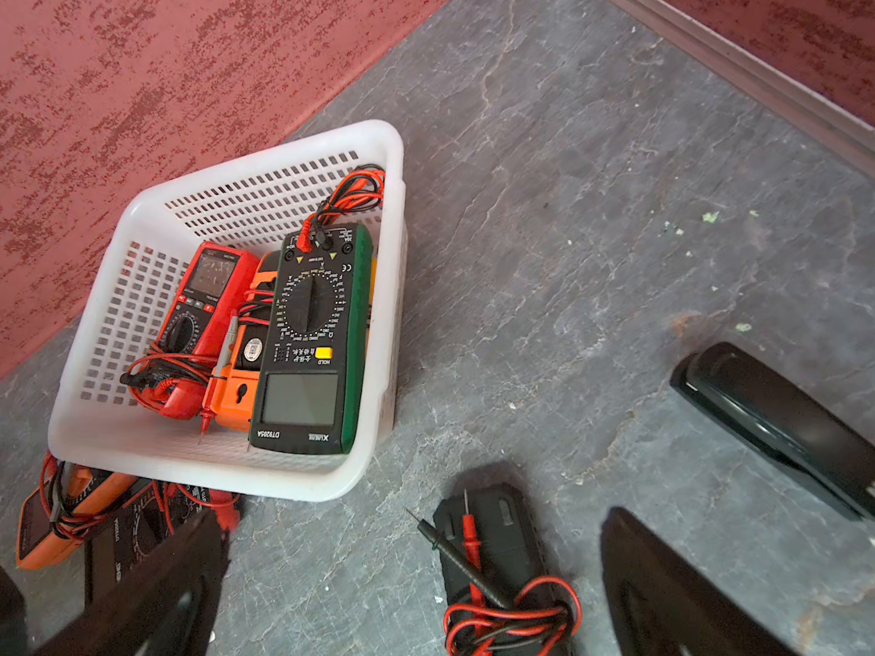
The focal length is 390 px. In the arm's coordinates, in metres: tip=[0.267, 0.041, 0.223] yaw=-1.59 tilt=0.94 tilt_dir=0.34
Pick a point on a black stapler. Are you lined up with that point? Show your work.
Black stapler: pixel (753, 402)
Going straight down, the gripper lands at: (538, 505)
Error right in the picture ≈ 0.123 m
Error up in the picture ≈ 0.051 m
Picture right, in the arm's axes = (cos(yaw), sin(yaw)) = (cos(-1.59), sin(-1.59)) = (-0.019, -1.000)
Picture up, in the arm's axes = (-sin(yaw), cos(yaw)) = (1.000, -0.019)
Move = error right × picture right + error up × picture up = 0.123 × (-0.019, -1.000) + 0.051 × (1.000, -0.019) = (0.049, -0.124) m
New position = tip + move = (0.267, 0.041) + (0.049, -0.124) = (0.316, -0.083) m
Distance to move = √(0.049² + (-0.124)²) = 0.133 m
Lined up (within 0.02 m)? 0.133 ≥ 0.02, so no
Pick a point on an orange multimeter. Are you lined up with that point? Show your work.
Orange multimeter: pixel (233, 383)
Going straight down, the gripper lands at: (538, 505)
Error right in the picture ≈ -0.247 m
Error up in the picture ≈ 0.090 m
Picture right, in the arm's axes = (cos(yaw), sin(yaw)) = (cos(-1.59), sin(-1.59)) = (-0.019, -1.000)
Picture up, in the arm's axes = (-sin(yaw), cos(yaw)) = (1.000, -0.019)
Move = error right × picture right + error up × picture up = -0.247 × (-0.019, -1.000) + 0.090 × (1.000, -0.019) = (0.095, 0.245) m
New position = tip + move = (0.267, 0.041) + (0.095, 0.245) = (0.362, 0.286) m
Distance to move = √(0.095² + 0.245²) = 0.263 m
Lined up (within 0.02 m)? 0.263 ≥ 0.02, so no
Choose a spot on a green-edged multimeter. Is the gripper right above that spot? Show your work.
Green-edged multimeter: pixel (314, 356)
Going straight down, the gripper lands at: (538, 505)
Error right in the picture ≈ -0.138 m
Error up in the picture ≈ 0.093 m
Picture right, in the arm's axes = (cos(yaw), sin(yaw)) = (cos(-1.59), sin(-1.59)) = (-0.019, -1.000)
Picture up, in the arm's axes = (-sin(yaw), cos(yaw)) = (1.000, -0.019)
Move = error right × picture right + error up × picture up = -0.138 × (-0.019, -1.000) + 0.093 × (1.000, -0.019) = (0.096, 0.136) m
New position = tip + move = (0.267, 0.041) + (0.096, 0.136) = (0.363, 0.177) m
Distance to move = √(0.096² + 0.136²) = 0.166 m
Lined up (within 0.02 m)? 0.166 ≥ 0.02, so no
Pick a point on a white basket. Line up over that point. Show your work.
White basket: pixel (248, 200)
Going straight down, the gripper lands at: (538, 505)
Error right in the picture ≈ -0.243 m
Error up in the picture ≈ 0.262 m
Picture right, in the arm's axes = (cos(yaw), sin(yaw)) = (cos(-1.59), sin(-1.59)) = (-0.019, -1.000)
Picture up, in the arm's axes = (-sin(yaw), cos(yaw)) = (1.000, -0.019)
Move = error right × picture right + error up × picture up = -0.243 × (-0.019, -1.000) + 0.262 × (1.000, -0.019) = (0.267, 0.238) m
New position = tip + move = (0.267, 0.041) + (0.267, 0.238) = (0.534, 0.279) m
Distance to move = √(0.267² + 0.238²) = 0.358 m
Lined up before moving (within 0.02 m)? 0.358 ≥ 0.02, so no
